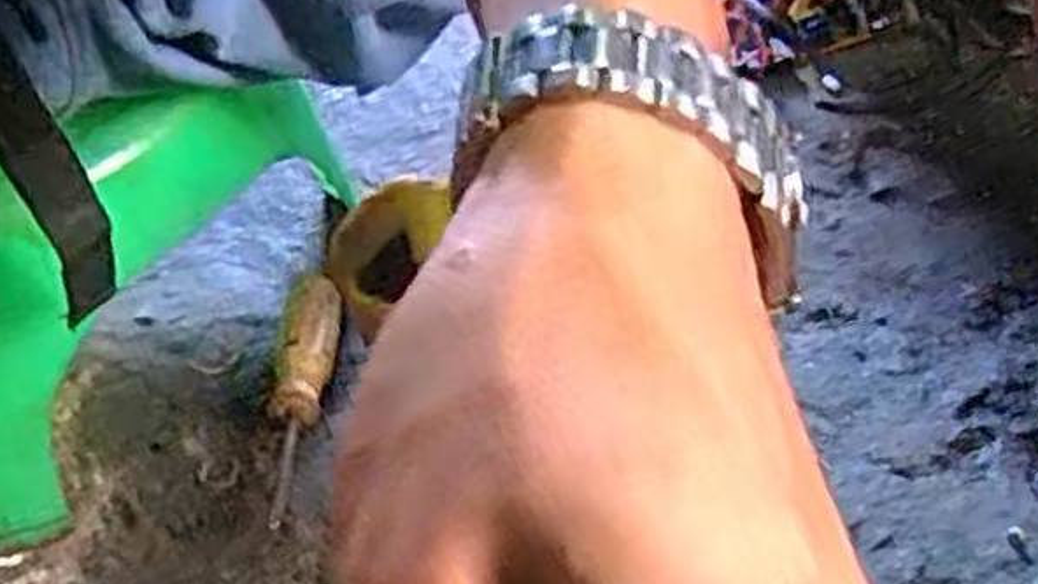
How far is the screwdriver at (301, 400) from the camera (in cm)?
51.7
